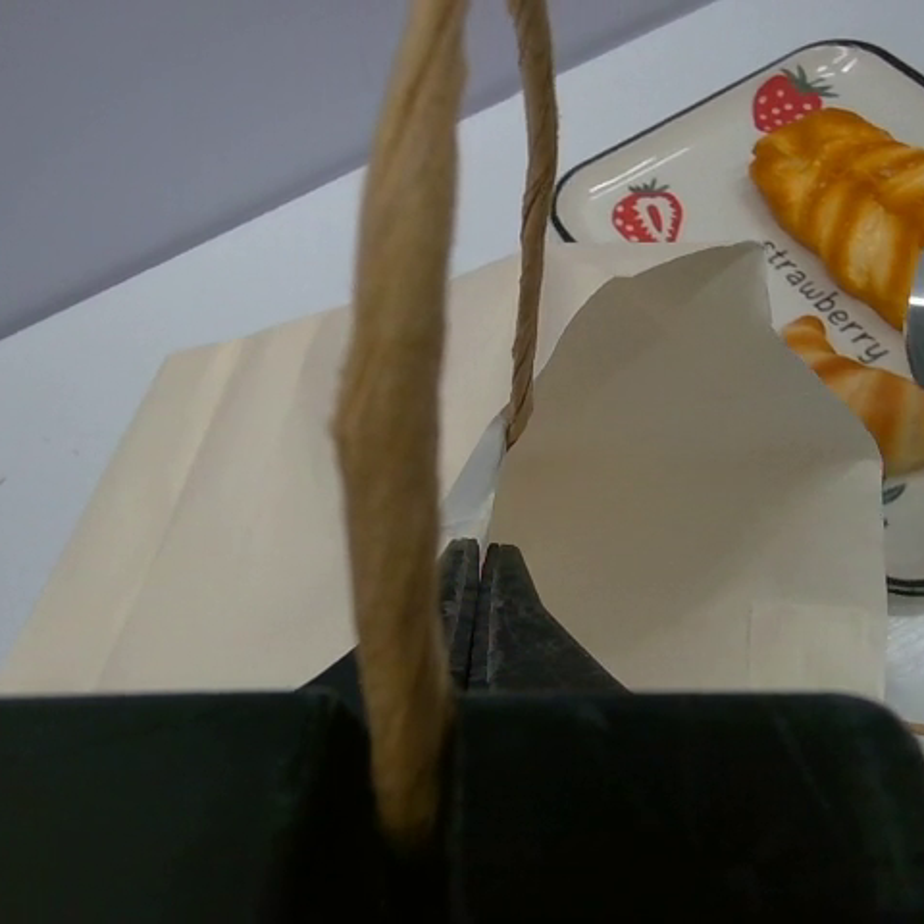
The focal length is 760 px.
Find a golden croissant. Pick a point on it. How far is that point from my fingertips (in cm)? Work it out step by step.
Where the fingertips would meet: pixel (485, 555), depth ≈ 14.9 cm
Golden croissant: pixel (863, 197), depth ≈ 43.6 cm
Forward = object depth - fingertip depth = 43.6 - 14.9 = 28.7 cm
Right of the fingertips ≈ 20.9 cm
Down from the fingertips ≈ -17.7 cm
Total distance = √(forward² + right² + down²) = √(28.7² + 20.9² + (-17.7)²) = 39.7 cm
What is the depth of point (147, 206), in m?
0.546
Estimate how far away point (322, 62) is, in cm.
51.8
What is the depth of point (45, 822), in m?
0.031
